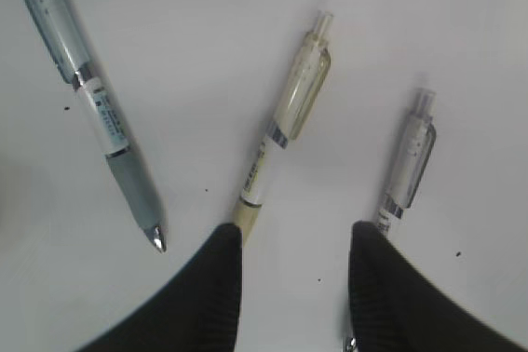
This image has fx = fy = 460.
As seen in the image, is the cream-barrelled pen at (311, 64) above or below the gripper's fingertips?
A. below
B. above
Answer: B
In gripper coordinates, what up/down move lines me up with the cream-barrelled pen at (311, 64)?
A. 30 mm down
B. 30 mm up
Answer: B
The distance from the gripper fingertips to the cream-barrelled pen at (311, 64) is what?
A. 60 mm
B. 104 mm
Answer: B
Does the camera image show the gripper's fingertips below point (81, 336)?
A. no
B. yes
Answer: A
